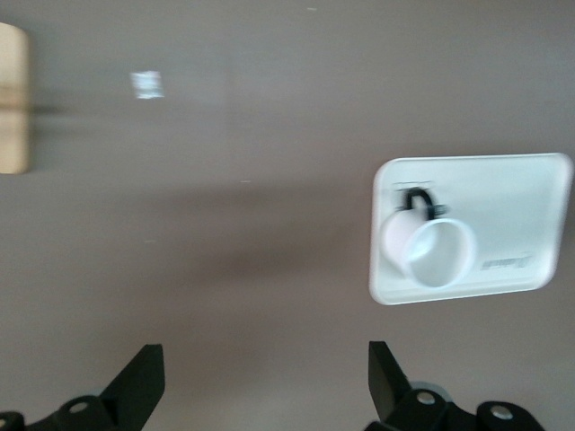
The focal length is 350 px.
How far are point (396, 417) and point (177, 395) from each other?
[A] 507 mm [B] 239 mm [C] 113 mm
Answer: A
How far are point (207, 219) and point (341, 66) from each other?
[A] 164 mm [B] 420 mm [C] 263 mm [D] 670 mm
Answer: C
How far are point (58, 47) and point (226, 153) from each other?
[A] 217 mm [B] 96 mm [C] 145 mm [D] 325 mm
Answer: A
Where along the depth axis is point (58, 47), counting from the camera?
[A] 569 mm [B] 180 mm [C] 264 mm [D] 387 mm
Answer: D
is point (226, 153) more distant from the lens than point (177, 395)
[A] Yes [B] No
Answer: B
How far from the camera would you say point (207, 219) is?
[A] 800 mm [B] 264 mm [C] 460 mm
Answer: C
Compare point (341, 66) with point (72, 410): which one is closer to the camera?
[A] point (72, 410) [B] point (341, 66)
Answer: A
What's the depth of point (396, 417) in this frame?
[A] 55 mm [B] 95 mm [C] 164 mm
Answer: B
